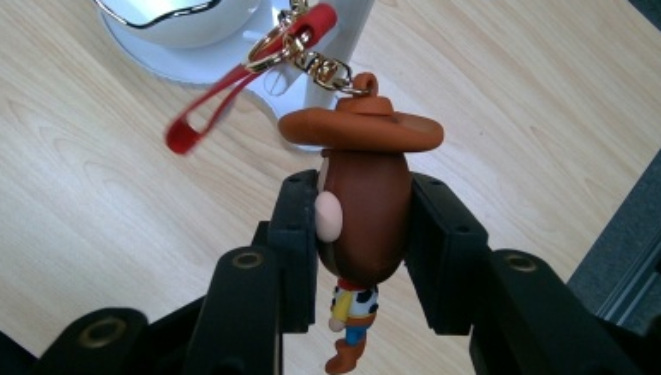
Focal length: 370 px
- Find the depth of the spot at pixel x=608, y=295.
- 107.9 cm
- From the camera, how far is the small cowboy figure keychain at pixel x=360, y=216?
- 9.0 cm
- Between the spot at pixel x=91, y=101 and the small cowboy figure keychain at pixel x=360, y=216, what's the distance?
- 30.8 cm
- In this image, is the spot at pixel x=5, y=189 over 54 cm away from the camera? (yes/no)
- no
